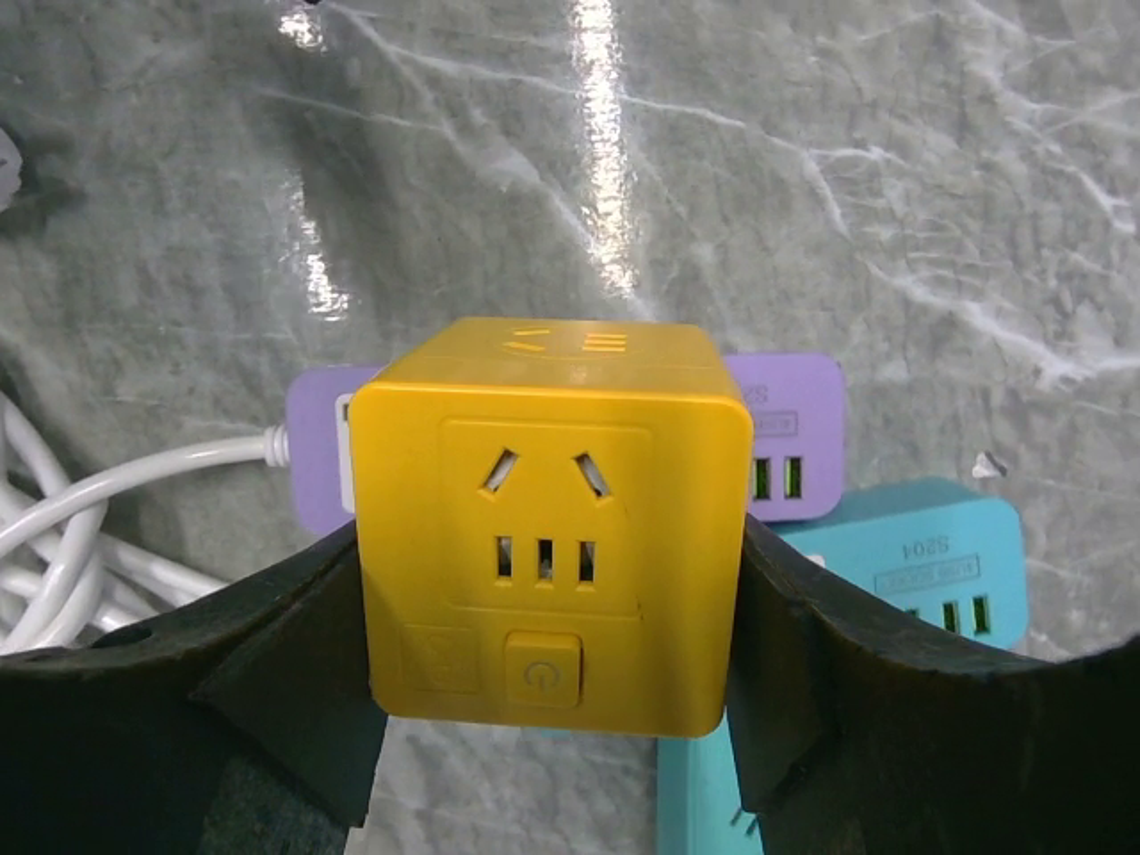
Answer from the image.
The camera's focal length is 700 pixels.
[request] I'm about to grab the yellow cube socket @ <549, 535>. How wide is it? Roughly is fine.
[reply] 6 cm
